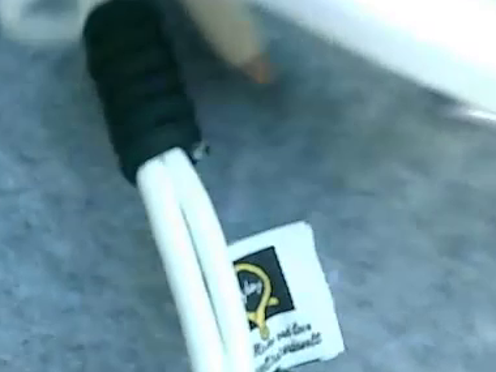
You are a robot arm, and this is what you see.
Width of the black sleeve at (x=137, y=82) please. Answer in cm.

1.6

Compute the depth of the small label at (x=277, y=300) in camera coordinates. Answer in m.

0.129

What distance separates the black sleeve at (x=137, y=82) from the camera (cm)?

11.2

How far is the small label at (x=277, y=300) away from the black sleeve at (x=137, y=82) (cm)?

5.2

